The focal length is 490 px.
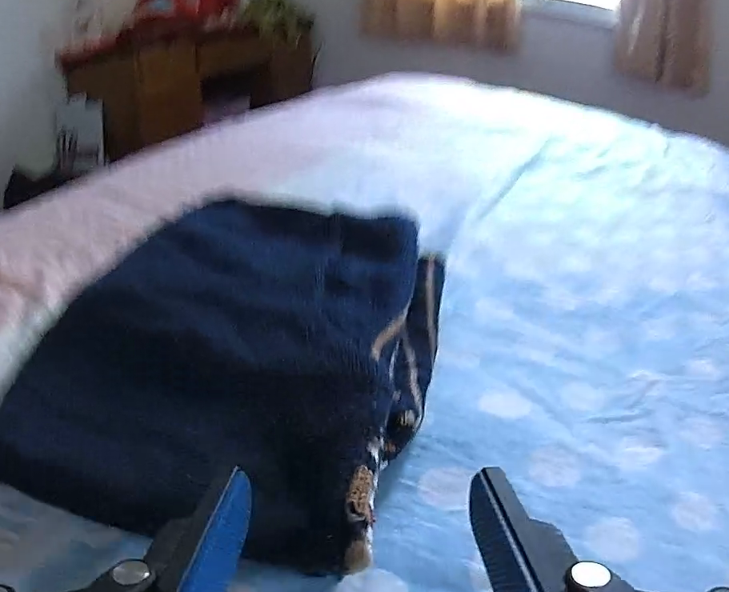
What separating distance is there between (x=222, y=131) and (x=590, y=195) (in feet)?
2.124

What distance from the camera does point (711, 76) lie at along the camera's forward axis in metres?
1.495

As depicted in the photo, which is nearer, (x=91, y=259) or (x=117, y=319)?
(x=117, y=319)

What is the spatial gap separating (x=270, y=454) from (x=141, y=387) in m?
0.090

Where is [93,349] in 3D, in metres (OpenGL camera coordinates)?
(-0.164, -0.029, -0.265)

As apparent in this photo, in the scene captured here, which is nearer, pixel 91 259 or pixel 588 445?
pixel 588 445

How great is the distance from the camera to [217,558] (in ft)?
0.269

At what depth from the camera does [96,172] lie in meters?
1.831

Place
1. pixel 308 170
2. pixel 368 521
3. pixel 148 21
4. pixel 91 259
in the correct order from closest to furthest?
pixel 368 521 < pixel 91 259 < pixel 308 170 < pixel 148 21

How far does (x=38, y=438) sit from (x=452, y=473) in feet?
0.759

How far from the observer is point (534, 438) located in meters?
0.283

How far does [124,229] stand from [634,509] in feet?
1.865

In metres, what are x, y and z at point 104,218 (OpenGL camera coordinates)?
(-0.328, 0.105, -0.561)

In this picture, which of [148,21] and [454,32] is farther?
[454,32]

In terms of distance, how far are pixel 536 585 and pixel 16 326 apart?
0.460m

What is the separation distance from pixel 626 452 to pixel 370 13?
92.58 inches

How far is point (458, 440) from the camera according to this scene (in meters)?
0.280

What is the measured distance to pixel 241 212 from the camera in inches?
16.38

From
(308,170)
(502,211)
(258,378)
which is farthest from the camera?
(308,170)

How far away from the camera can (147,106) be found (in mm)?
1653

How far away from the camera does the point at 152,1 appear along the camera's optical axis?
6.166ft

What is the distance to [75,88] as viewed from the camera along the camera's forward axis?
5.731 feet

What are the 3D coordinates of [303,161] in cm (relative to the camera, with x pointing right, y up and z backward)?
(-8.8, 20.0, -70.6)
